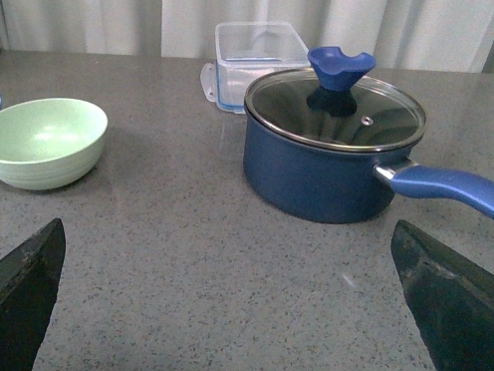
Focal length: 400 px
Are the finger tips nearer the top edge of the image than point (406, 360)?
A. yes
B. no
A. yes

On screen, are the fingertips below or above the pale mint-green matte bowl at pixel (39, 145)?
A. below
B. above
A. below

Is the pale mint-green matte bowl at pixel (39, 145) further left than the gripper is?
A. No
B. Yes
B. Yes

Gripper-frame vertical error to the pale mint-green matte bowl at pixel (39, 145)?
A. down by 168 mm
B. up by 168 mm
A. down by 168 mm

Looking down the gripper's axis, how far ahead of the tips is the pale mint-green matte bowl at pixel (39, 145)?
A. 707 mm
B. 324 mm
B. 324 mm

